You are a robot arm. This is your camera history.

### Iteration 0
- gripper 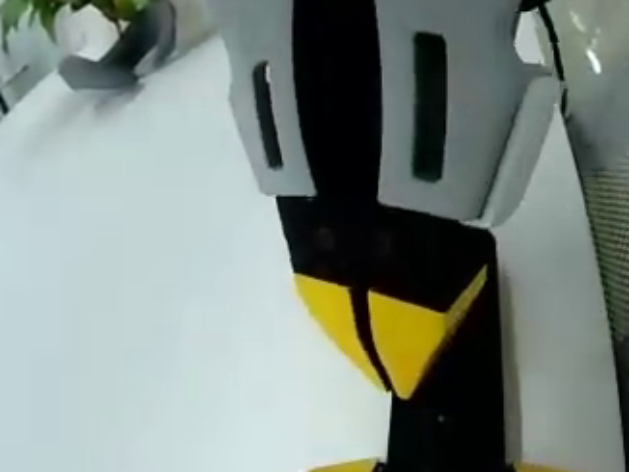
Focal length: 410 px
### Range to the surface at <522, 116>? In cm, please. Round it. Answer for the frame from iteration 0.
6

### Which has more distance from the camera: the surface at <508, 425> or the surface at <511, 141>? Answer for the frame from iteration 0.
surface at <508, 425>


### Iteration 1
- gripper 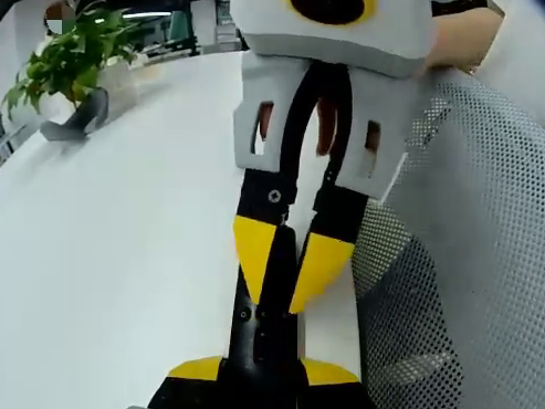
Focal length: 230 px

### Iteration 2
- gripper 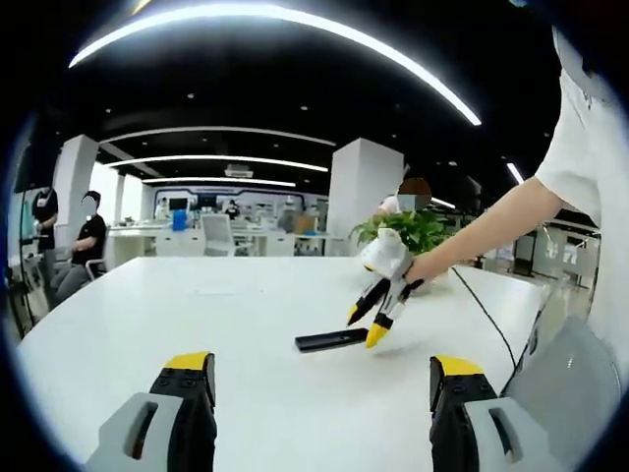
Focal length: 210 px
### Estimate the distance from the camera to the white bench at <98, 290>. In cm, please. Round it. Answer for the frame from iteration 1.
14

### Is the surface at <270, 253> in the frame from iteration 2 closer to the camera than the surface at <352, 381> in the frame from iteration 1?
No

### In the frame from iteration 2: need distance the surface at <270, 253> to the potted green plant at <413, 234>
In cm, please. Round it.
235

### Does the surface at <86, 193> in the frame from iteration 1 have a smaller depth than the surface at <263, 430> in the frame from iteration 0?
No

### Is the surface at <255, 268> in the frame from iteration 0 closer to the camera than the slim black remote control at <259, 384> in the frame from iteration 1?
No

